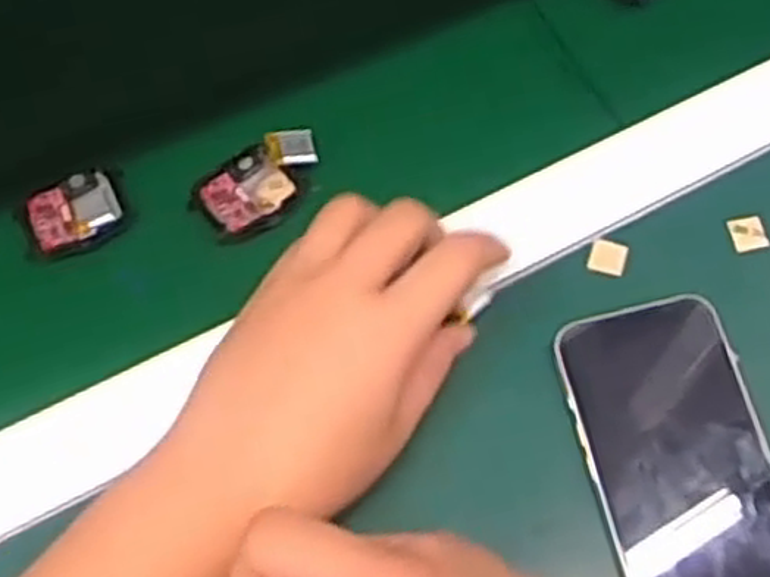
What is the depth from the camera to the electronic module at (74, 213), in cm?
45.9
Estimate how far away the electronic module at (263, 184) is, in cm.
46.9
